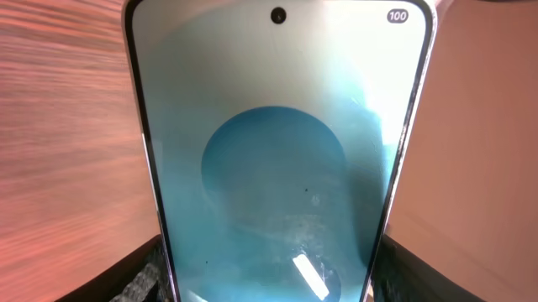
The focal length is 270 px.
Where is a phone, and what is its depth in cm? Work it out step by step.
Location: (277, 80)
Edge pixels: (146, 150), (404, 150)
Span in the image = 404 − 146 = 258 px
Physical span ≈ 6.9 cm
Distance from the camera = focal length × physical span / span in the image = 270 × 6.9 / 258 = 7.2 cm
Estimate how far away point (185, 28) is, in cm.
6.2
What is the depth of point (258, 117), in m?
0.07
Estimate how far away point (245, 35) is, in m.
0.06
